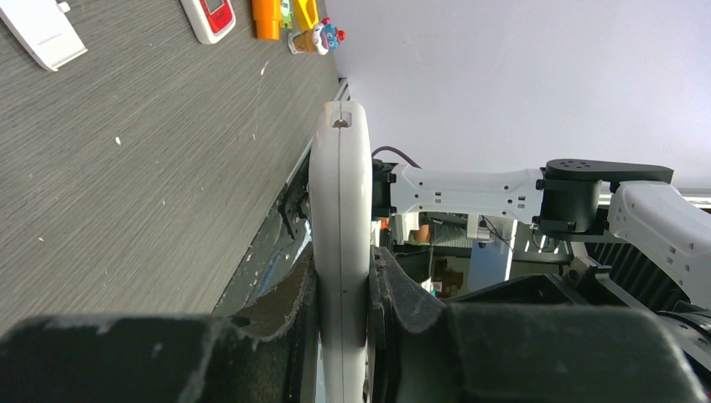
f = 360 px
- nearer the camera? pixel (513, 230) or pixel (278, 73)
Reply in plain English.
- Going with pixel (278, 73).
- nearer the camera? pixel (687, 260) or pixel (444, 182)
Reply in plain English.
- Going with pixel (687, 260).
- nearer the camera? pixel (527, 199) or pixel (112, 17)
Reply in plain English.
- Going with pixel (112, 17).
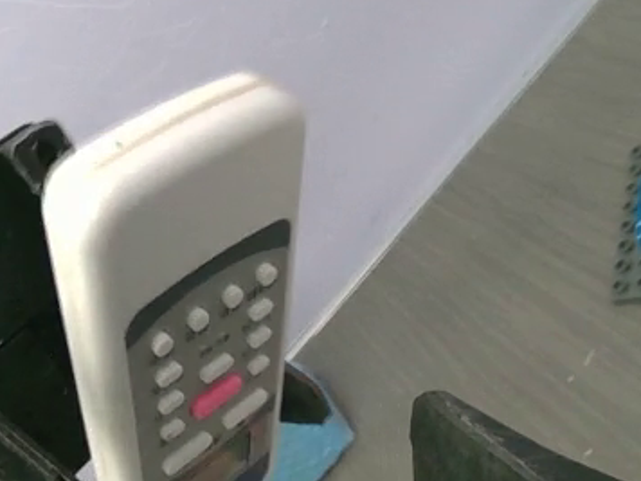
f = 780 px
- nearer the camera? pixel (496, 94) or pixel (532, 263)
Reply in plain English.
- Going with pixel (532, 263).
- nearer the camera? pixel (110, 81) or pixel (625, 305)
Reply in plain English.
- Going with pixel (625, 305).
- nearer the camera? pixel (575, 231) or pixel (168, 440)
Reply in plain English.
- Going with pixel (168, 440).
